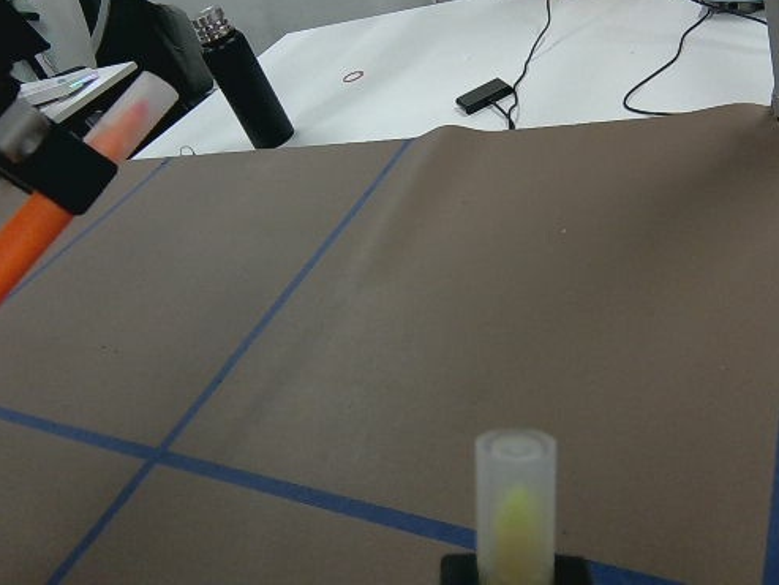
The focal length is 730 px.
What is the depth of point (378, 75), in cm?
127.8
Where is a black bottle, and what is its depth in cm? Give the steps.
Location: (255, 95)
Opposite edges: (221, 88), (260, 67)
Apparent size = √((260 − 221)² + (88 − 67)²) = 44 px
True size ≈ 6.7 cm
Distance = focal length × true size / apparent size = 730 × 6.7 / 44 = 111.2 cm
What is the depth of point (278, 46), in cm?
165.5
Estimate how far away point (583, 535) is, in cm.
35.7
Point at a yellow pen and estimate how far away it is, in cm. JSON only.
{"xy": [515, 508], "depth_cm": 14.3}
